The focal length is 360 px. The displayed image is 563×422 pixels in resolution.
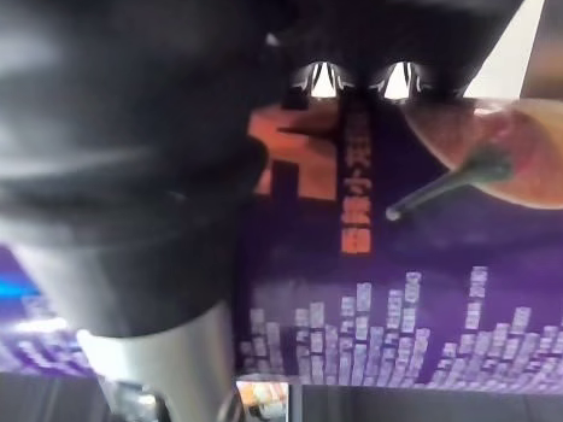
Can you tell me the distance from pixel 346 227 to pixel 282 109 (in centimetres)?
2.9

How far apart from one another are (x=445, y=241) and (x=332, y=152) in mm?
27

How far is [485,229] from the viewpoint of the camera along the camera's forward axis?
0.215ft

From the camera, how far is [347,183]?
0.229 feet

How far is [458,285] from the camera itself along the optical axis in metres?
0.07

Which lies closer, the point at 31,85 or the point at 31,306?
the point at 31,85

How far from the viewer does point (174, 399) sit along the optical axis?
0.06 m

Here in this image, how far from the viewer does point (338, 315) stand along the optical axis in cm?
6.9

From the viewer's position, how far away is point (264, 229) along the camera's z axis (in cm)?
6.9

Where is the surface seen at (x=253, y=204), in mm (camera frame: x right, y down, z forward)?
(-5, -1, 70)

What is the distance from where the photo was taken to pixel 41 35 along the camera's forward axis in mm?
37

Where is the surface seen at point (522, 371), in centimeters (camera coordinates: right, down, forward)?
(5.0, 3.3, 7.1)

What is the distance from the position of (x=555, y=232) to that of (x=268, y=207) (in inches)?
2.07

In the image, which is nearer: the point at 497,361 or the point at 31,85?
the point at 31,85

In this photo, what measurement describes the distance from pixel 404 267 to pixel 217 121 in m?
0.04

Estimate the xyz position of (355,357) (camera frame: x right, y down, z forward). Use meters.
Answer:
(0.016, 0.031, 0.074)

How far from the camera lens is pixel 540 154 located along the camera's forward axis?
69mm

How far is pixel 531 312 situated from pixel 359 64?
0.189ft

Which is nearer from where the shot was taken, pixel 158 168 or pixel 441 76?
pixel 158 168

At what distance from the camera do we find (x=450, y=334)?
68 millimetres

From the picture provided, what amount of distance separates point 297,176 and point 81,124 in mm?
38
